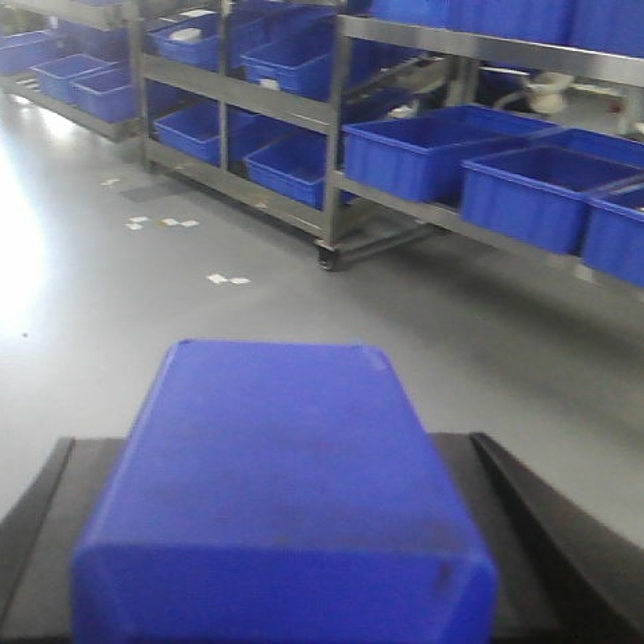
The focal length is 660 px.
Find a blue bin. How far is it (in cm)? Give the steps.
Location: (279, 506)
Endpoints: (102, 493), (458, 493)
Span in the image = 458 − 102 = 356 px
Real span ≈ 4.2 cm
Depth = focal length × real span / span in the image = 660 × 4.2 / 356 = 7.8 cm
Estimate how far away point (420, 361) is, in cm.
194.3
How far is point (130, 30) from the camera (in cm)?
301.7
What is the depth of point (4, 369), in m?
1.824
